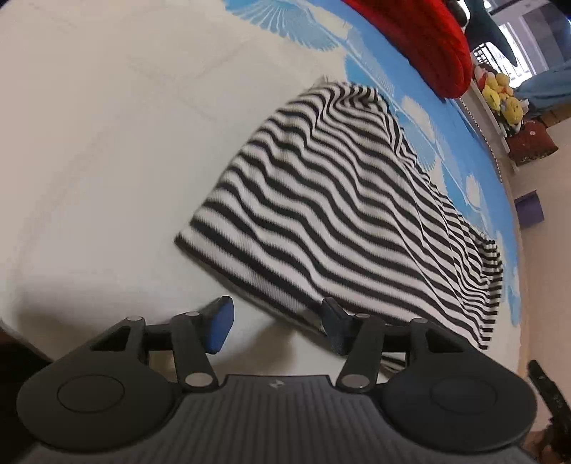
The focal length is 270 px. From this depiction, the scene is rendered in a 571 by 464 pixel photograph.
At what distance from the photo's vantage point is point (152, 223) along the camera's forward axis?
153mm

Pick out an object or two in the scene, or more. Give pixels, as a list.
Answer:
- black-and-white striped garment [350,214]

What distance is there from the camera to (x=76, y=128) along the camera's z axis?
134 millimetres

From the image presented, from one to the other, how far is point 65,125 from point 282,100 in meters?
0.206

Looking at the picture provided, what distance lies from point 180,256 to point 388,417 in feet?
0.474

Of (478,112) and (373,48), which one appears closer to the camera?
(373,48)

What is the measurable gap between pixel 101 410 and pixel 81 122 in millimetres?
185

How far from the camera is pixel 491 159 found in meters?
1.106

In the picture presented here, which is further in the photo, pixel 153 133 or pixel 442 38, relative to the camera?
pixel 442 38

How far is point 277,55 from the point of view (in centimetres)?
27.3

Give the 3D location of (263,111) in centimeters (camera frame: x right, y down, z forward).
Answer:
(-1.6, -11.9, 23.1)

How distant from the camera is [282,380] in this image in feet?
0.198

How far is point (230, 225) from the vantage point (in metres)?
0.174

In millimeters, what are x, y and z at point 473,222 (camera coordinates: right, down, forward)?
(477, -38, 533)

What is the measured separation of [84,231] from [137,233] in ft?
0.117

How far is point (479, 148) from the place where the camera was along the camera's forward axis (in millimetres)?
914

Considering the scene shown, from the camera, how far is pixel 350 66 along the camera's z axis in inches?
14.86

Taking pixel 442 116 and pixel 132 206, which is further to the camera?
pixel 442 116
